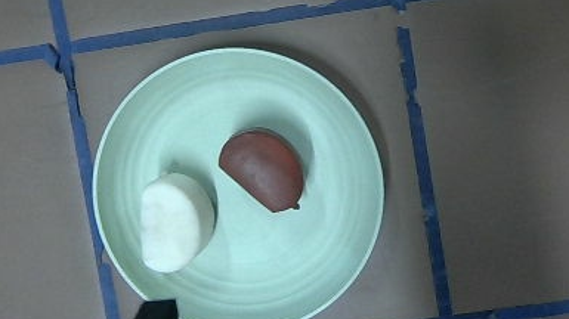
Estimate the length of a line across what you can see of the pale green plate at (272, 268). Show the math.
Actual size ≈ 20.6 cm
Opposite edges: (114, 116), (363, 264)
Apparent size = √((363 - 114)² + (264 - 116)²) = 290 px
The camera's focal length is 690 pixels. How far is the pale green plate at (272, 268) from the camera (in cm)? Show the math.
Distance from the camera = focal length · actual size / apparent size = 690 · 20.6 / 290 = 49.0 cm
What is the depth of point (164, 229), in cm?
46.4
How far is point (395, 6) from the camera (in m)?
0.48
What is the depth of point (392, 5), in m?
0.48
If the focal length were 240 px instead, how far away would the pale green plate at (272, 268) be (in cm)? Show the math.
Distance from the camera = focal length · actual size / apparent size = 240 · 20.6 / 290 = 17.0 cm
